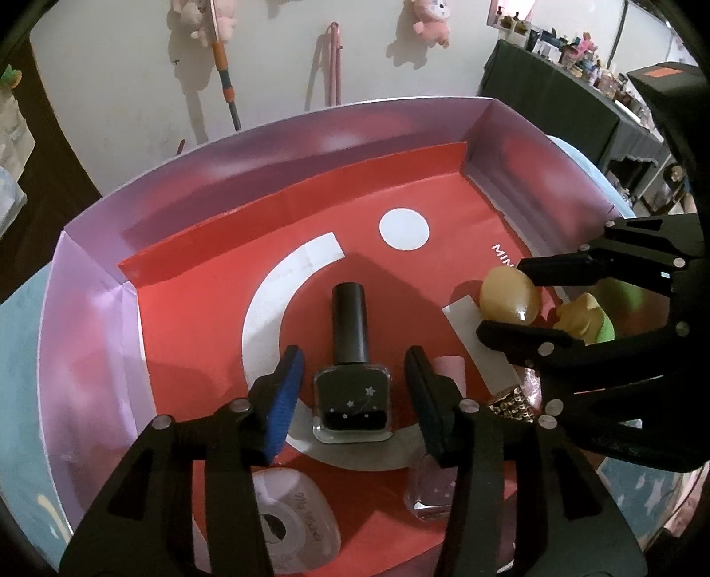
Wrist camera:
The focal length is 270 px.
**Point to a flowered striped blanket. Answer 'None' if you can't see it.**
None

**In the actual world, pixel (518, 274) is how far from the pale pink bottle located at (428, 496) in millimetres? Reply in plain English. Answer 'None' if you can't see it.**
Looks like 124 millimeters.

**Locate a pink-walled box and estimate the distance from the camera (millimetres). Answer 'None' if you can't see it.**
(266, 164), 137 millimeters

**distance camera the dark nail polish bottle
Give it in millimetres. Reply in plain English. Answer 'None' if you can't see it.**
The depth is 104 millimeters.

